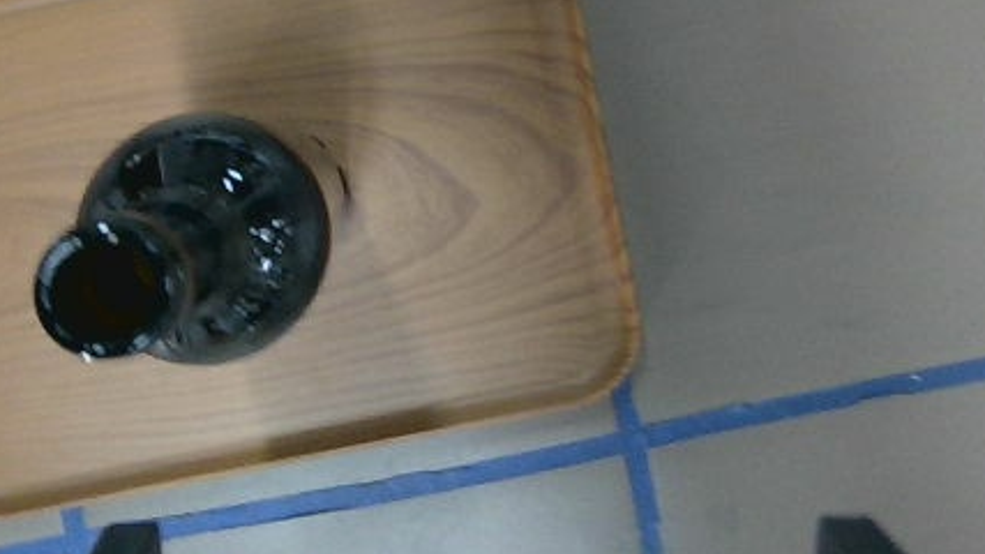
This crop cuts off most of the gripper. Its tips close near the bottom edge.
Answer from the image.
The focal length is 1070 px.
Do we move right or left to line up with the bottle? left
Would moving the gripper 5 centimetres in its pointing direction leave it still before the bottle? yes
Left or right: where is the tray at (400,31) relative to the jaws? left
Tell me how much farther the gripper must advance to line up with the tray. Roughly is fine. Say it as you would aloud. thirty centimetres
